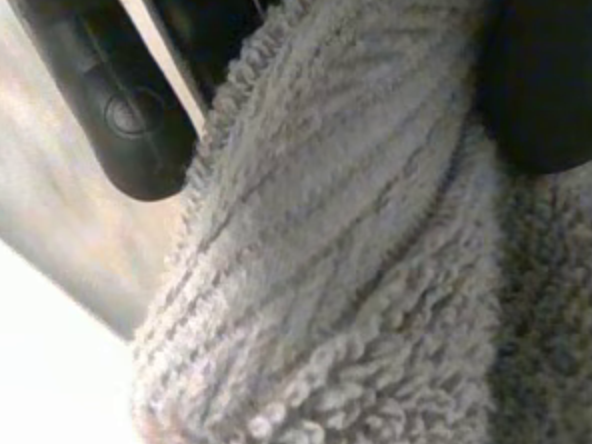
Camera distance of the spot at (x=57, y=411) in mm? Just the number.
441
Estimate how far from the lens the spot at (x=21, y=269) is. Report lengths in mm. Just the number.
542
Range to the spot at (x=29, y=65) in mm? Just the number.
534
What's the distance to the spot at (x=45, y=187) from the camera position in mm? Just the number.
545
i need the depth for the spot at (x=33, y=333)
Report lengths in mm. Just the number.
489
